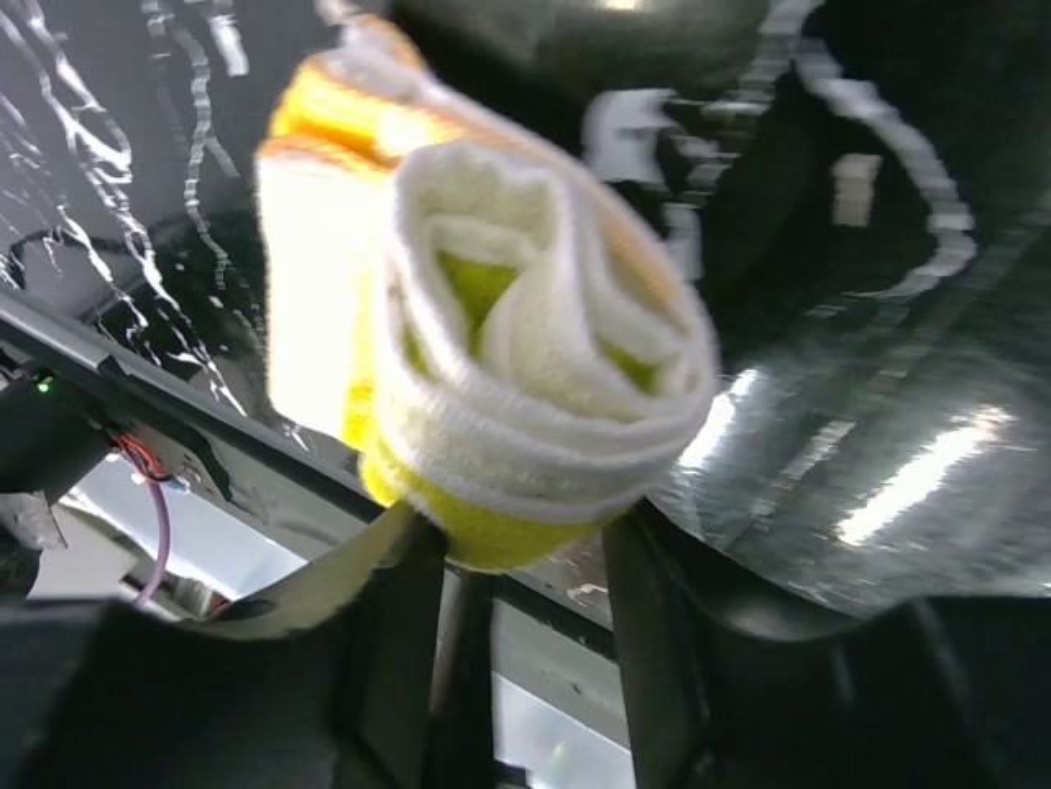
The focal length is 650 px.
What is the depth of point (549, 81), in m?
0.10
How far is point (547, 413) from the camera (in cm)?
9.3
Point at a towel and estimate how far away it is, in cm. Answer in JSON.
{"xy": [483, 324], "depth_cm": 9.9}
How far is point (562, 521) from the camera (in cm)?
10.5
